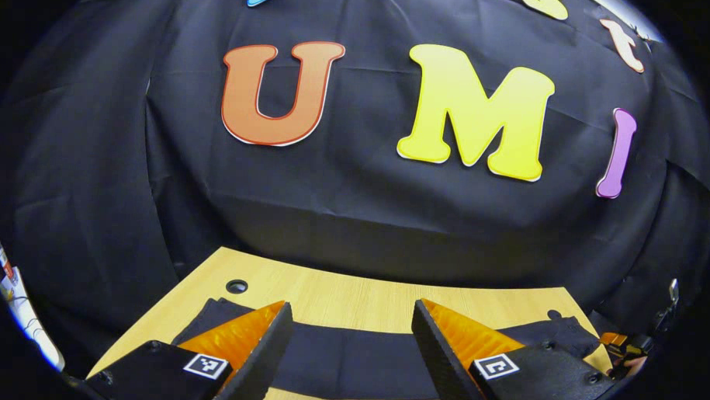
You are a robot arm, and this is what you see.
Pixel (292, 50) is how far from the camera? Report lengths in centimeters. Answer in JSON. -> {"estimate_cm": 49.0}
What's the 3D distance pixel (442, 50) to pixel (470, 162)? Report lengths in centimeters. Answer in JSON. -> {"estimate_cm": 30.2}
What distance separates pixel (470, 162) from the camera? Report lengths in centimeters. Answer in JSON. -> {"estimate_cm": 51.6}
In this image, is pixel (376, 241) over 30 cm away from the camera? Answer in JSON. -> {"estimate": true}
